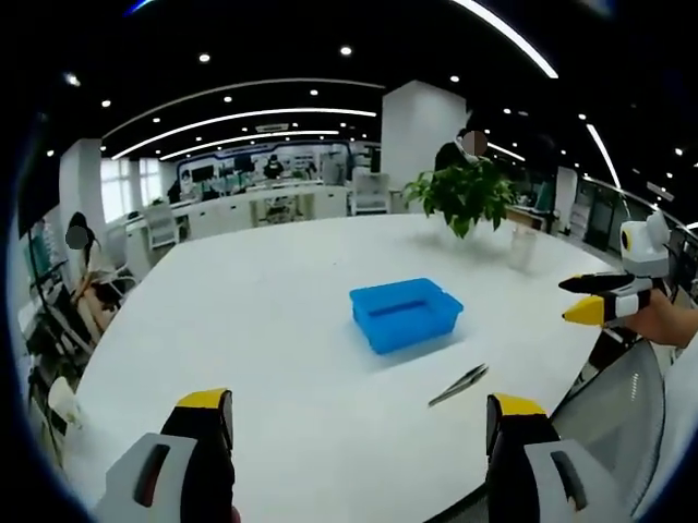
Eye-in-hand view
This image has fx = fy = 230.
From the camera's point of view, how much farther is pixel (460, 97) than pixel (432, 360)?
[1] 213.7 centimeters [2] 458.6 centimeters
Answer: [1] 213.7 centimeters
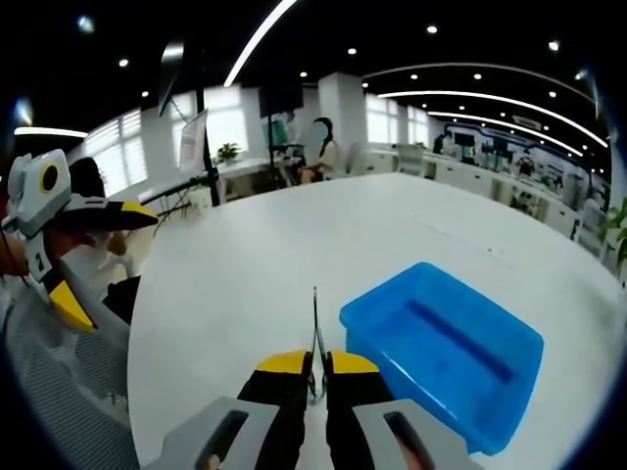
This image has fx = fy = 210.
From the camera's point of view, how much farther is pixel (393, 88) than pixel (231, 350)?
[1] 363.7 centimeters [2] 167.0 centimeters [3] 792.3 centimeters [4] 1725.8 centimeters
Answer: [1] 363.7 centimeters
